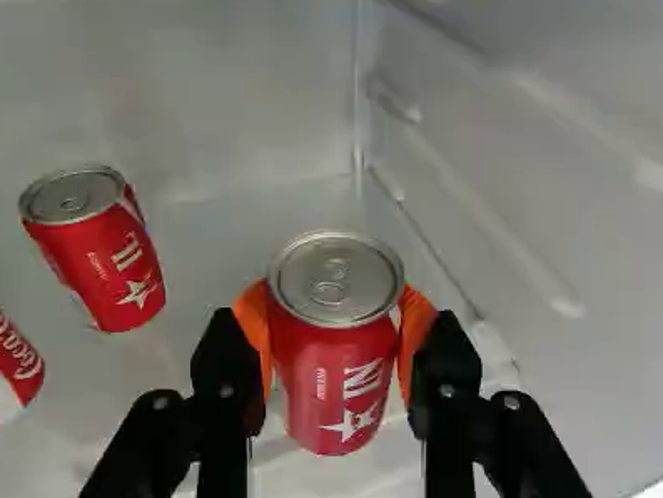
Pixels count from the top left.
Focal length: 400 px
To get to the fridge located at (541, 50), what vertical direction in the photo does the red cylindrical metal drink can located at (336, 281) need to move in?
Answer: Up
Which way across the photo must the red soda can located at (80, 214) be dragged so that it reaches the fridge located at (541, 50)? Answer right or left.
Answer: Right
Given the location of the red cylindrical metal drink can located at (336, 281), what camera-frame translation (left/right, up/down, forward/back) would bring the red soda can located at (80, 214) to it? A rough figure will do.
Answer: 144mm right, 31mm down and 47mm back
